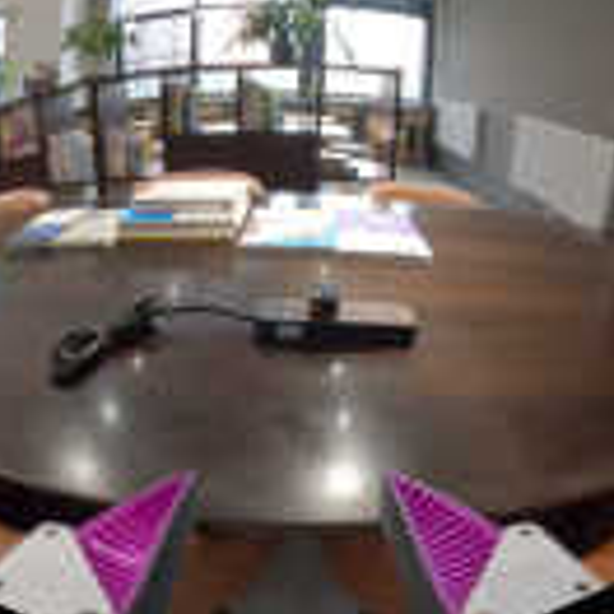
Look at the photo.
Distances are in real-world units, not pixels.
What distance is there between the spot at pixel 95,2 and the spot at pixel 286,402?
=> Roughly 294.4 inches.
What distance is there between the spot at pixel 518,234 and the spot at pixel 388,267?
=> Roughly 20.8 inches.
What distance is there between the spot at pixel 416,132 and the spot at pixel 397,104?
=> Roughly 166.7 inches.
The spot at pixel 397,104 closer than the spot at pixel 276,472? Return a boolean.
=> False
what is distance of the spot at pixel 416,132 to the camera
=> Roughly 217.6 inches.
